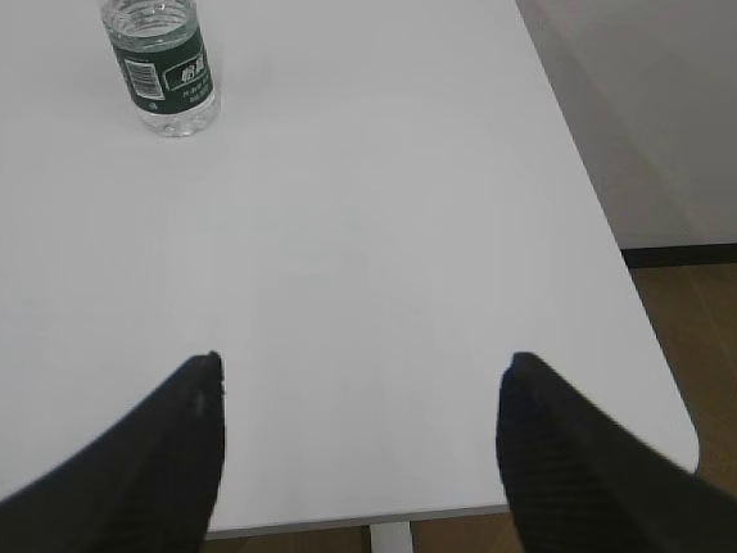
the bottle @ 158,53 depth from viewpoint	15.7 inches
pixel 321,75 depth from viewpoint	20.1 inches
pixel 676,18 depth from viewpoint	31.1 inches
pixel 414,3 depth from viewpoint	22.5 inches
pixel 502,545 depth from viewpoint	40.6 inches
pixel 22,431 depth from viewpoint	13.2 inches
